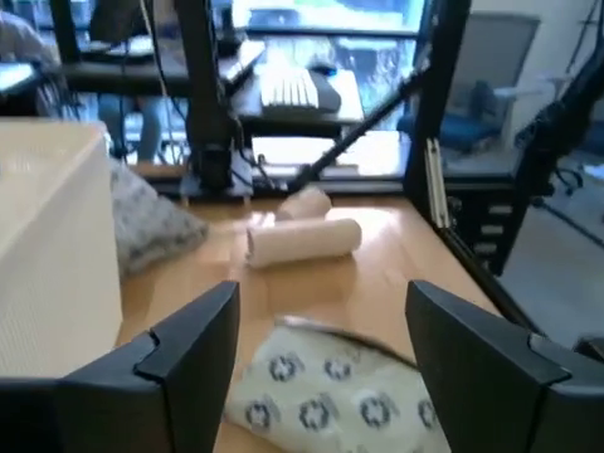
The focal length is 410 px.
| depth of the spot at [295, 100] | 101.5 cm |
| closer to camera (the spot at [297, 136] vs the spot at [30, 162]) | The spot at [30, 162] |
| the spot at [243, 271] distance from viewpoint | 54.4 cm |
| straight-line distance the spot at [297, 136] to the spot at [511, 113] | 192.2 cm |
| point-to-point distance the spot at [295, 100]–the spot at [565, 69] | 250.0 cm |
